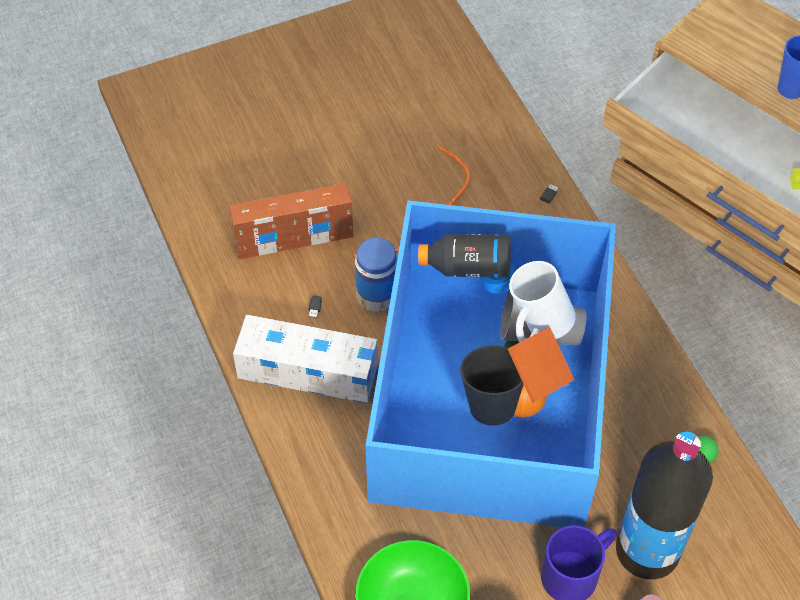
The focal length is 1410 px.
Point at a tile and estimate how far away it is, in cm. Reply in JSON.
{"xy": [541, 364], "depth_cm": 189.5}
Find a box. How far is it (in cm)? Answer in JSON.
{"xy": [292, 221], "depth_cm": 213.1}
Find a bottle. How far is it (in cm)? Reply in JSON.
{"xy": [469, 255], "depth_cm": 198.0}
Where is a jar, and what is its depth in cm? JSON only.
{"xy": [375, 273], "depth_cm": 203.9}
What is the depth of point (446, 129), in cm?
232.4
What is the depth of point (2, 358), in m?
2.846
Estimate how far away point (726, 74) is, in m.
2.701
